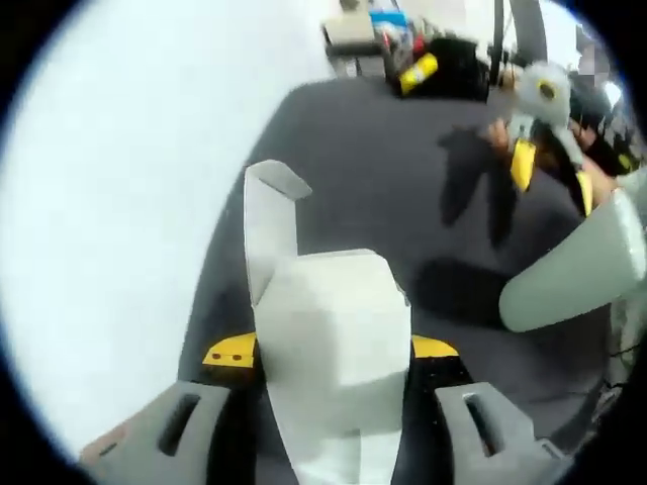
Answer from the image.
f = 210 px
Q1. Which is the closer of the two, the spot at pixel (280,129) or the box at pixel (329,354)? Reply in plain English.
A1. From the camera's viewpoint, the closer of the spot at pixel (280,129) and the box at pixel (329,354) is the box at pixel (329,354).

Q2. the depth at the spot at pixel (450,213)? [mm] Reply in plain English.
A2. From where the picture was taken, the spot at pixel (450,213) is about 226 mm away.

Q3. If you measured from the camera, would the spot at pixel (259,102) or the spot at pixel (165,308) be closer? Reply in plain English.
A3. Of the spot at pixel (165,308) and the spot at pixel (259,102), the one nearer the lens is the spot at pixel (165,308).

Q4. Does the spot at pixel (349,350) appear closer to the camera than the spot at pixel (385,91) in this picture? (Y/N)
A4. Y

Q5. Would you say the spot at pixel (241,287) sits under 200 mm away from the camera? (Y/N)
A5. N

